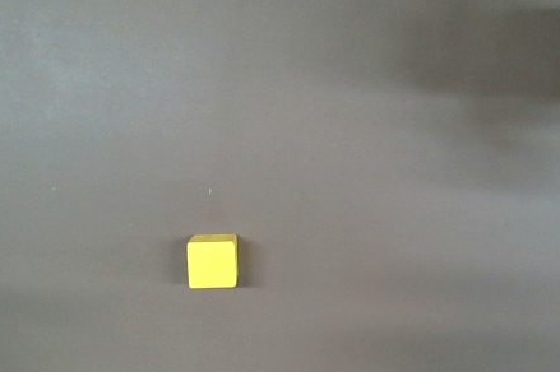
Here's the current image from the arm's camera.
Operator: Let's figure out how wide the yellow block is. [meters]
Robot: 0.050 metres
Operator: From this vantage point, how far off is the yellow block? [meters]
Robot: 0.512 metres
